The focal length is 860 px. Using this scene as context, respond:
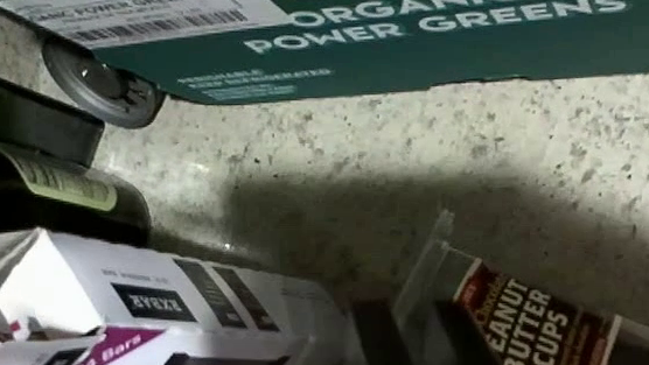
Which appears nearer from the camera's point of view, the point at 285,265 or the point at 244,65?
the point at 244,65

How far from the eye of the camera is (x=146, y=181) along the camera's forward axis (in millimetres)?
665

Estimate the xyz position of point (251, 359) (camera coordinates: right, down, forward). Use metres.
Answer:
(-0.038, 0.093, 0.441)

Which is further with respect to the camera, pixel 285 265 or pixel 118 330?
pixel 285 265

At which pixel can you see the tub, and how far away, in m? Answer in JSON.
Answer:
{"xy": [550, 329], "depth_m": 0.429}

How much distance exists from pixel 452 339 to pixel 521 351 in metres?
0.281

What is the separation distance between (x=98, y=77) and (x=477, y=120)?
0.945 ft

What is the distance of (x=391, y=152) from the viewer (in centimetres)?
58.1

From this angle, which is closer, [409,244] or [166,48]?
[166,48]

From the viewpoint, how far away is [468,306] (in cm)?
43.3

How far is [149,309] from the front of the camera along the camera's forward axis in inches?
14.10

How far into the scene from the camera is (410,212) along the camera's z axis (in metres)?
0.567

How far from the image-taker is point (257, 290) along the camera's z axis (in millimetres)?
475

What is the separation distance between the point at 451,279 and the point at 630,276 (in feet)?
0.363

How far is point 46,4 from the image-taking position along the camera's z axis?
0.439m

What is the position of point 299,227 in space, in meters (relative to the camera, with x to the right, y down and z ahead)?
(-0.018, 0.032, 0.600)

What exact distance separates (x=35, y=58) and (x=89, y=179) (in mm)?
188

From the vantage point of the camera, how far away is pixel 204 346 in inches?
15.45
